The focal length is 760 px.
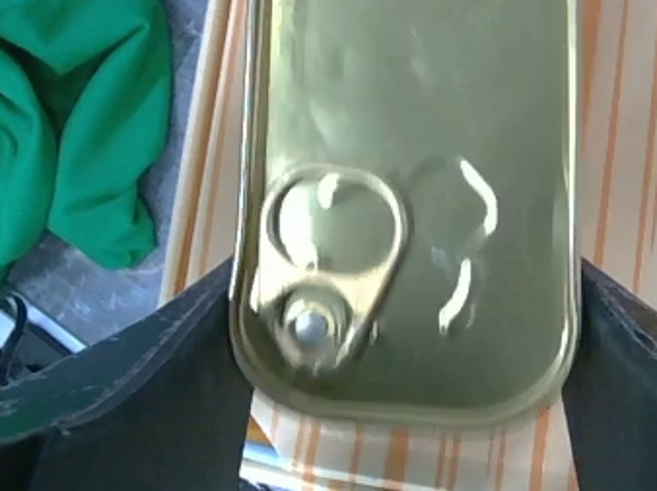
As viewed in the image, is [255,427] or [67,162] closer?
[255,427]

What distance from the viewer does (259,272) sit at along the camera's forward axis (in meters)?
0.123

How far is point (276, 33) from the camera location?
12.4cm

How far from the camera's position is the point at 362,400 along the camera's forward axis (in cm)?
11.9

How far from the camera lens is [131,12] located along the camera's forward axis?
1.659 ft

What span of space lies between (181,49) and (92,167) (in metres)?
0.103

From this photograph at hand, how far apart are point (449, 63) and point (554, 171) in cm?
2.4

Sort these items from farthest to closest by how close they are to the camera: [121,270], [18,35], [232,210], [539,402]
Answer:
[121,270], [18,35], [232,210], [539,402]

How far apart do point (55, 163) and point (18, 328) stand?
0.428 feet

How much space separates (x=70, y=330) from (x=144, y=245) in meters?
0.089

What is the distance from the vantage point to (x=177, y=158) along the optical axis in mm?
537

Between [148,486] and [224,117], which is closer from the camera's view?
[148,486]

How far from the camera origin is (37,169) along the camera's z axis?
0.508m

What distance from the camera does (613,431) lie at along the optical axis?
4.11 inches

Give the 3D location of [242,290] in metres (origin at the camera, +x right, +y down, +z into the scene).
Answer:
(-0.013, 0.007, 0.124)

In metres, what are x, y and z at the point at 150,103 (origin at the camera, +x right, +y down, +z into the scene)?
(-0.119, -0.097, 0.524)

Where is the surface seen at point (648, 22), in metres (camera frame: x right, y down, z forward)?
(0.070, -0.049, 0.156)

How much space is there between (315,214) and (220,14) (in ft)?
0.253

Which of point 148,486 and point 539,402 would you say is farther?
point 539,402

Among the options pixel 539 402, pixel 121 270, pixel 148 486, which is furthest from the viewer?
pixel 121 270

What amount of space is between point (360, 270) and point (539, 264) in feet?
0.091

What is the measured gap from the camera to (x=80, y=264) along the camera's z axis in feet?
1.842

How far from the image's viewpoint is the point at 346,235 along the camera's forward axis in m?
0.120
